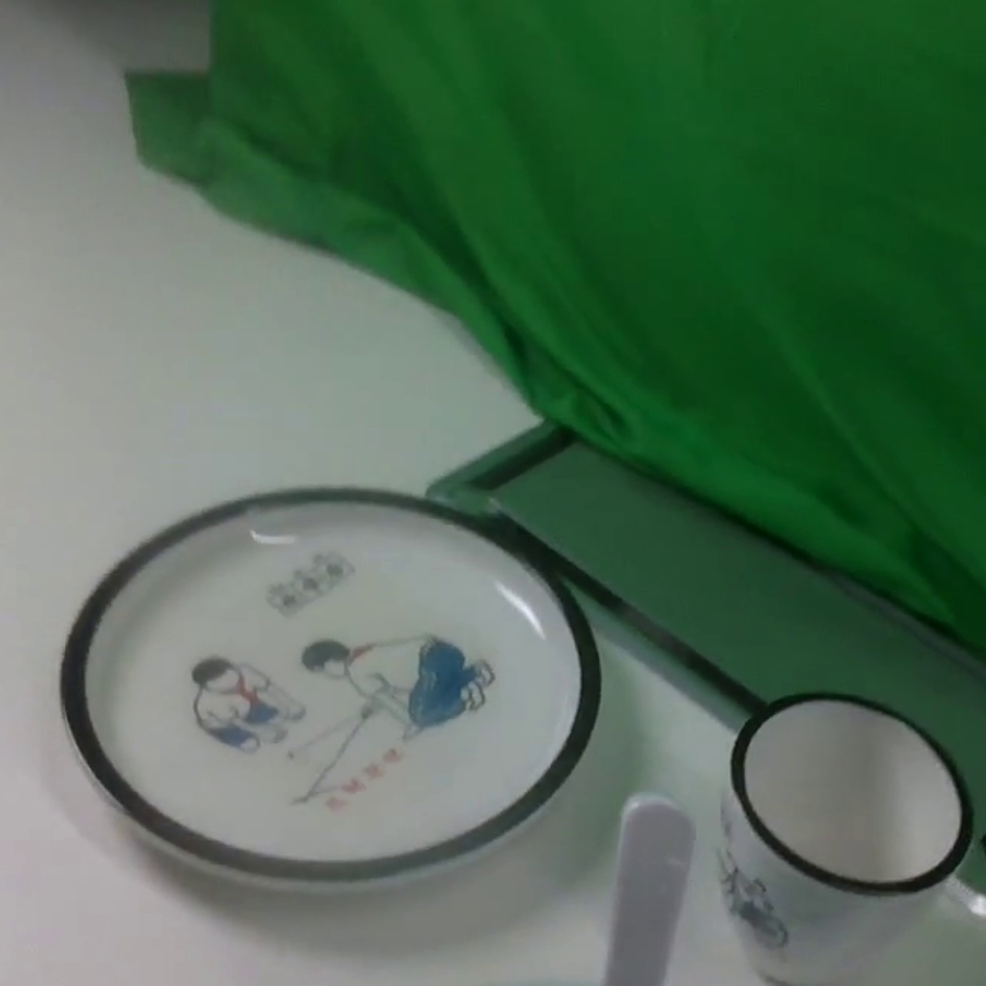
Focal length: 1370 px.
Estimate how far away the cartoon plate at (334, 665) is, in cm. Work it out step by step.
True size: about 18.4 cm
Opposite edges: (61, 688), (598, 688)
Size in the image = 598 - 61 = 537 px
Distance from the camera = focal length * true size / size in the image = 1370 * 18.4 / 537 = 46.9 cm
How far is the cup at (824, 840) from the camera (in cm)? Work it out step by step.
True size: about 7.4 cm
Opposite edges: (722, 833), (967, 851)
Size in the image = sqrt((967 - 722)^2 + (851 - 833)^2) = 246 px
Distance from the camera = focal length * true size / size in the image = 1370 * 7.4 / 246 = 41.2 cm
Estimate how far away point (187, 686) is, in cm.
49.9
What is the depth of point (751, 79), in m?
0.58
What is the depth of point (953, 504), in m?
0.59
